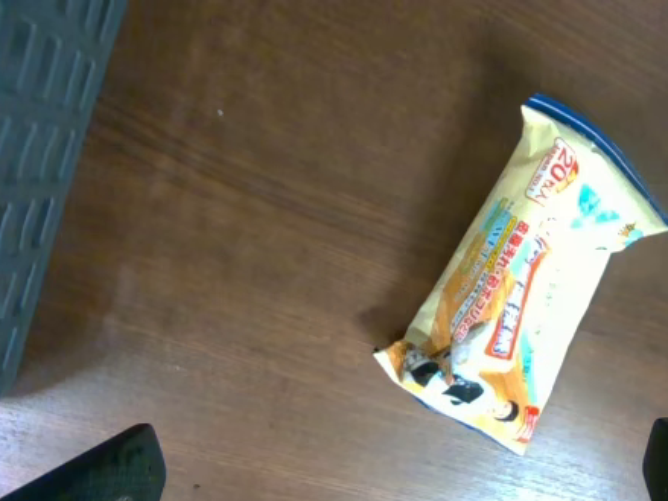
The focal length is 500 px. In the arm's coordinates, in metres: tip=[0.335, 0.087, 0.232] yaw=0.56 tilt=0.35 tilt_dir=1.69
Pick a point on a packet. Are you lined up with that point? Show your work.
Packet: pixel (475, 358)
Going straight down, the gripper lands at: (350, 276)
Error right in the image ≈ 0.071 m
Error up in the image ≈ -0.043 m
Image right, in the arm's axes = (cos(yaw), sin(yaw)) = (cos(0.56), sin(0.56)) = (0.847, 0.531)
Image up, in the arm's axes = (-sin(yaw), cos(yaw)) = (-0.531, 0.847)
Move = error right × image right + error up × image up = 0.071 × (0.847, 0.531) + (-0.043) × (-0.531, 0.847) = (0.083, 0.001) m
Goal = tip + move = (0.335, 0.087) + (0.083, 0.001) = (0.418, 0.088) m
Distance to move = √(0.083² + 0.001²) = 0.083 m
Lined up (within 0.02 m)? 0.083 ≥ 0.02, so no
